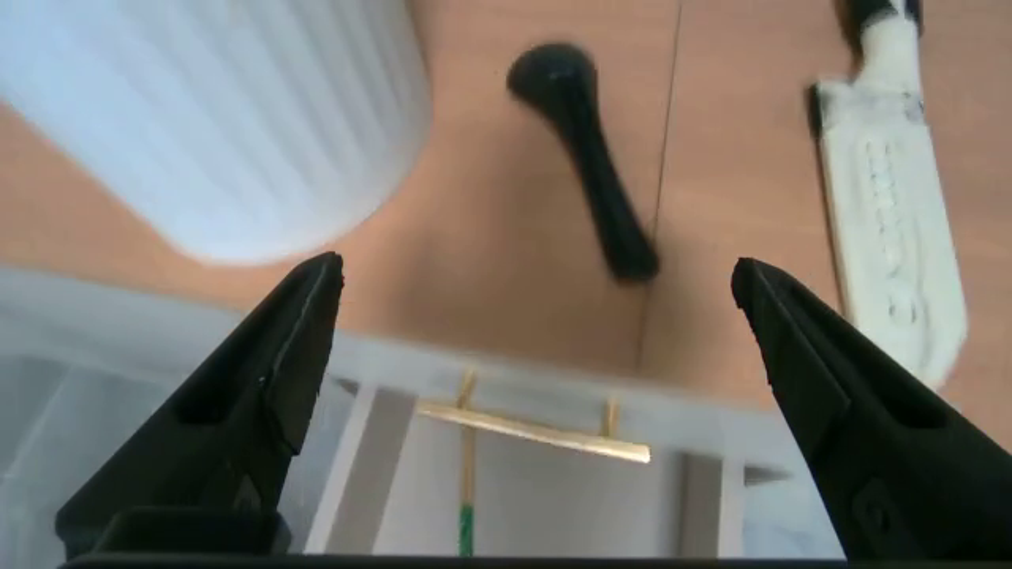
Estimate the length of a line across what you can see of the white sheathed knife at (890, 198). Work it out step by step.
True span ≈ 5.0 cm
Edges: (828, 209), (942, 190)
Span in the image = √((942 − 828)² + (209 − 190)²) = 116 px
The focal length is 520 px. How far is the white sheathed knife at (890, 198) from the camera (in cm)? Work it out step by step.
Distance from the camera = focal length × true span / span in the image = 520 × 5.0 / 116 = 22.4 cm
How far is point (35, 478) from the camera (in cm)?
99.5
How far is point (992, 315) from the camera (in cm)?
20.5
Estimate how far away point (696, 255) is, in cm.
22.9
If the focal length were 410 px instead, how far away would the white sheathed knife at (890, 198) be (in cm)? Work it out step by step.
Distance from the camera = focal length × true span / span in the image = 410 × 5.0 / 116 = 17.7 cm
